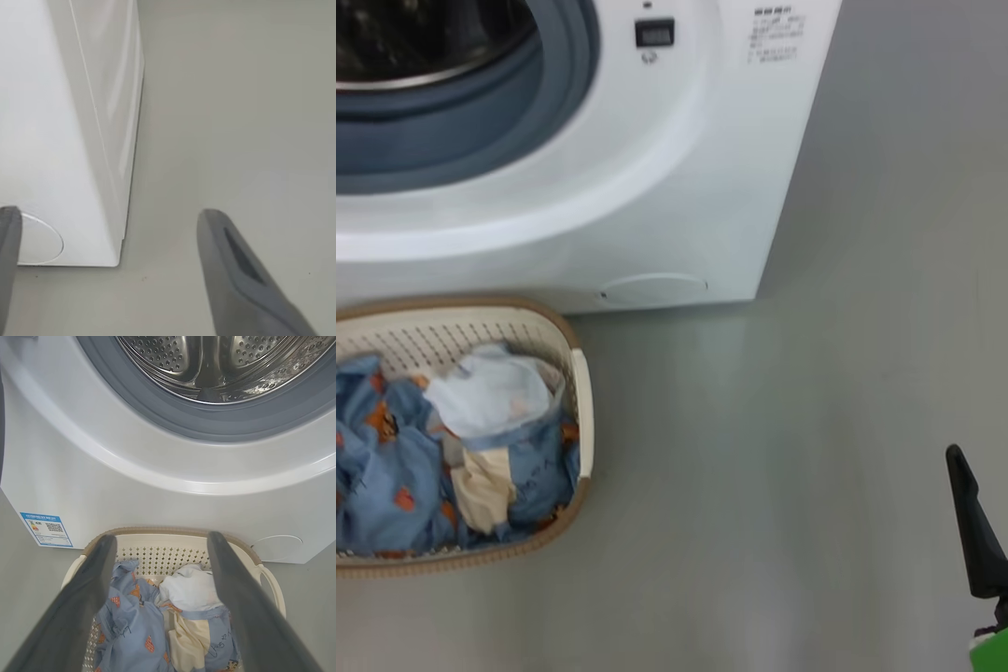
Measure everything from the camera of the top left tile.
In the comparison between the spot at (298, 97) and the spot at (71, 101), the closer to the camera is the spot at (71, 101).
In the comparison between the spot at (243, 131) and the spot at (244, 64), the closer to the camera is the spot at (243, 131).
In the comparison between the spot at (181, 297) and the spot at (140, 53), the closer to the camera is the spot at (181, 297).
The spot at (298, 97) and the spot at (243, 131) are 106 mm apart.
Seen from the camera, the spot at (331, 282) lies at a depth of 498 mm.
